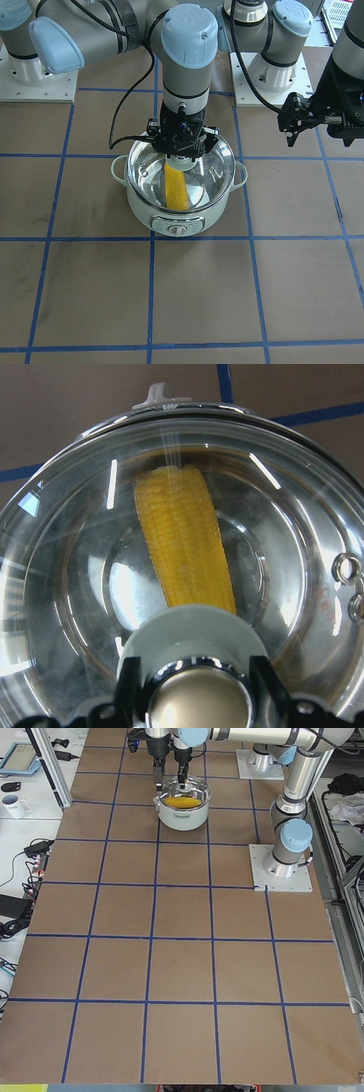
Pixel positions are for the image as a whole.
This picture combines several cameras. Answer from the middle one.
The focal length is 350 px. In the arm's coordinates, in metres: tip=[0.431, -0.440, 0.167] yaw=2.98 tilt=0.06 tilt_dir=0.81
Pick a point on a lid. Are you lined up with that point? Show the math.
Lid: pixel (61, 591)
Where the gripper would land: (195, 675)
Offset right in the picture ≈ -0.089 m
Offset up in the picture ≈ 0.016 m
Picture right, in the arm's axes = (cos(yaw), sin(yaw)) = (cos(2.98), sin(2.98)) = (-0.987, 0.161)
Picture up, in the arm's axes = (-sin(yaw), cos(yaw)) = (-0.161, -0.987)
Move = offset right * picture right + offset up * picture up = -0.089 * (-0.987, 0.161) + 0.016 * (-0.161, -0.987) = (0.085, -0.030) m
Goal = tip + move = (0.431, -0.440) + (0.085, -0.030) = (0.516, -0.470) m
Distance to move = sqrt(0.085^2 + (-0.030)^2) = 0.090 m
Lined up (within 0.02 m)? 0.090 >= 0.02, so no
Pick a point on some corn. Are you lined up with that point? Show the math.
Corn: pixel (182, 546)
Where the gripper would land: (195, 675)
Offset right in the picture ≈ -0.005 m
Offset up in the picture ≈ 0.049 m
Picture right, in the arm's axes = (cos(yaw), sin(yaw)) = (cos(2.98), sin(2.98)) = (-0.987, 0.161)
Picture up, in the arm's axes = (-sin(yaw), cos(yaw)) = (-0.161, -0.987)
Move = offset right * picture right + offset up * picture up = -0.005 * (-0.987, 0.161) + 0.049 * (-0.161, -0.987) = (-0.003, -0.049) m
Goal = tip + move = (0.431, -0.440) + (-0.003, -0.049) = (0.428, -0.489) m
Distance to move = sqrt((-0.003)^2 + (-0.049)^2) = 0.049 m
Lined up (within 0.02 m)? 0.049 >= 0.02, so no
